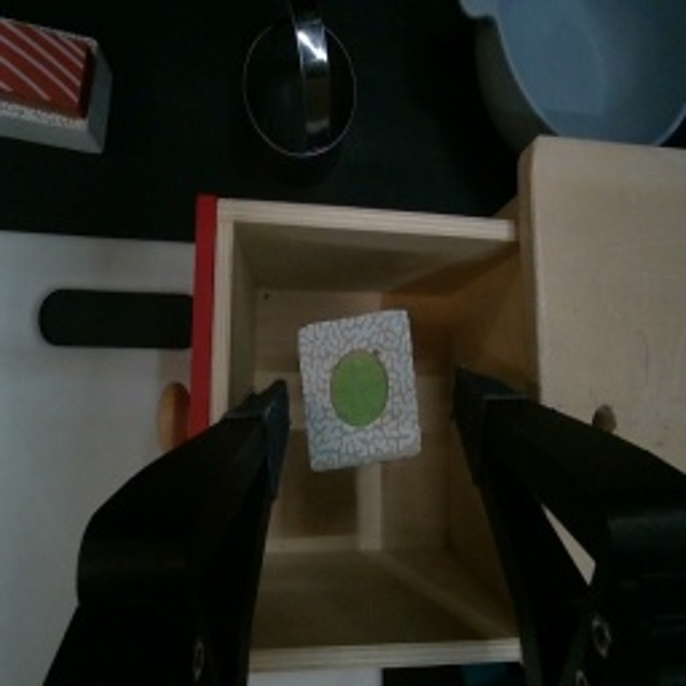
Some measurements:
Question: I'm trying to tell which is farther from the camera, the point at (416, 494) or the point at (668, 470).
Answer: The farther one is the point at (416, 494).

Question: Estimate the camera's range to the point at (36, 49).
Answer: 217 mm or so.

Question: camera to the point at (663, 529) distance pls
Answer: Somewhere near 71 mm.

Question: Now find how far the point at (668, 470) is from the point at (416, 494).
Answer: Looks like 172 mm.

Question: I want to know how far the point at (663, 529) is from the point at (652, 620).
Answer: Looks like 11 mm.

